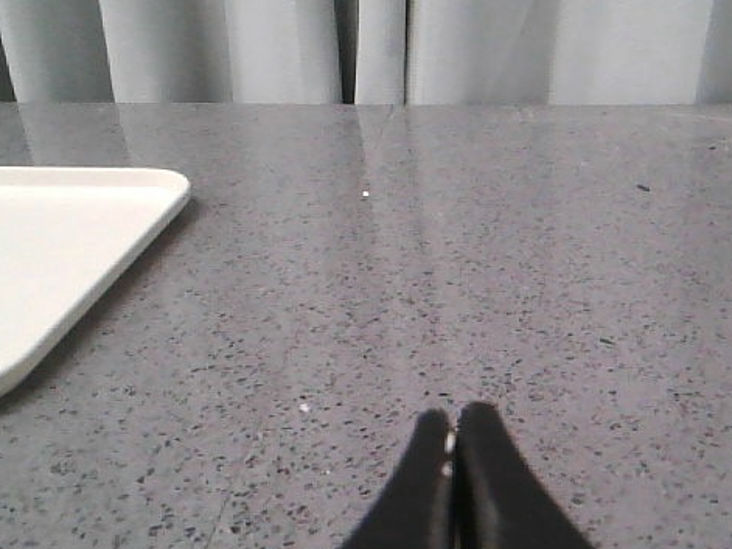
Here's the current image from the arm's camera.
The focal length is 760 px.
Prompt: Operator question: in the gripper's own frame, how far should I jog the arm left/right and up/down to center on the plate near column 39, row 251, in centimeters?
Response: 20.1 cm to the left, then 5.6 cm down

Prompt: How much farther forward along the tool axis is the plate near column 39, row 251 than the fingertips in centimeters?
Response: 24.5 cm

